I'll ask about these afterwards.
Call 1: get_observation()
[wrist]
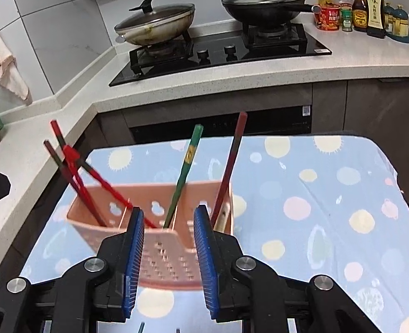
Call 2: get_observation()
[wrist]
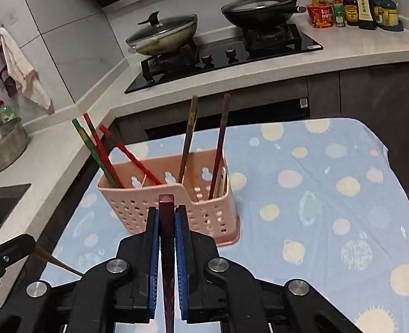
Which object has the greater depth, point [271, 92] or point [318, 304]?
Checking point [271, 92] against point [318, 304], the farther from the camera turns out to be point [271, 92].
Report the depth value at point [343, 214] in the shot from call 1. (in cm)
Relative to the camera, point [343, 214] in the shot from call 1 sits at a depth of 36.9 cm.
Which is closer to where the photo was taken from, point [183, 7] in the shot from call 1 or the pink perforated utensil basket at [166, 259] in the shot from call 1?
Of the pink perforated utensil basket at [166, 259] in the shot from call 1 and point [183, 7] in the shot from call 1, the one nearer the lens is the pink perforated utensil basket at [166, 259] in the shot from call 1.
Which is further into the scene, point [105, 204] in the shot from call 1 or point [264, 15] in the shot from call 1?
Given point [105, 204] in the shot from call 1 and point [264, 15] in the shot from call 1, the farther one from the lens is point [264, 15] in the shot from call 1.
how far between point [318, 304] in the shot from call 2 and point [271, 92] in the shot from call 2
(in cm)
Point [318, 304] in the shot from call 2 and point [271, 92] in the shot from call 2 are 80.4 cm apart.
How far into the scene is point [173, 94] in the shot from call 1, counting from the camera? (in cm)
Point [173, 94] in the shot from call 1 is at a depth of 71.9 cm.
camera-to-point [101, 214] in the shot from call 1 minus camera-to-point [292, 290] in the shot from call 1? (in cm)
Along the optical axis, point [101, 214] in the shot from call 1 is offset behind point [292, 290] in the shot from call 1 by 24.3 cm.
